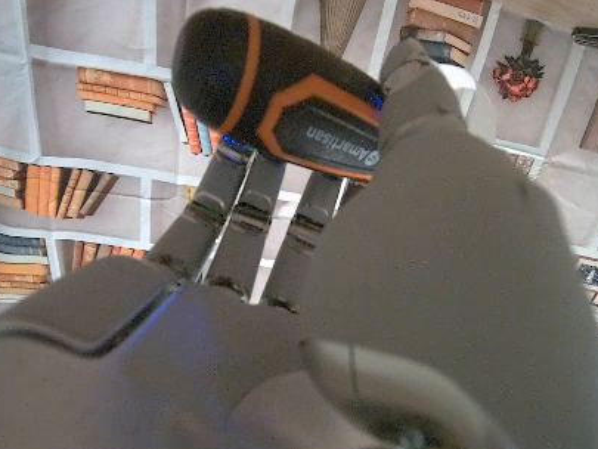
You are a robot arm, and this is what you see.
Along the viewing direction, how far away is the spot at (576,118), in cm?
61 centimetres
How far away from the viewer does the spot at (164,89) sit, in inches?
20 inches
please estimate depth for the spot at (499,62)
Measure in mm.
553 millimetres
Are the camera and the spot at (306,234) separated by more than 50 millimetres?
Yes
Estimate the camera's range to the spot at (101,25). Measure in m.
0.47 metres
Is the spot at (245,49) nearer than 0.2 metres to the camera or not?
Yes
